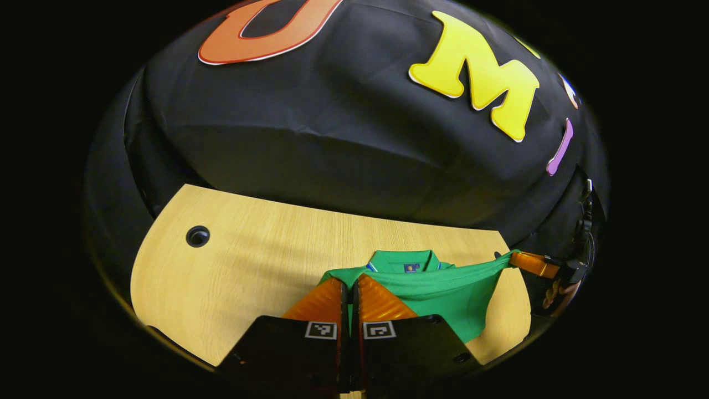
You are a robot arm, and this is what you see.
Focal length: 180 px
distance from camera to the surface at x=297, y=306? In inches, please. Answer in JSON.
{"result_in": 3.5}
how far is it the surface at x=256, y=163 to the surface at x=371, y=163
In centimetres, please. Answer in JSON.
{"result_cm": 23.6}
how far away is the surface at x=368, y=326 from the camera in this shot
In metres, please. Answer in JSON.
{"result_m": 0.066}
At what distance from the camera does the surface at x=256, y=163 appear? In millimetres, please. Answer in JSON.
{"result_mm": 317}
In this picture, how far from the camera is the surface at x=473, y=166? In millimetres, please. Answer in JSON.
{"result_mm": 335}
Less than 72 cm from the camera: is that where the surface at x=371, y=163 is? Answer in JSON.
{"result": true}
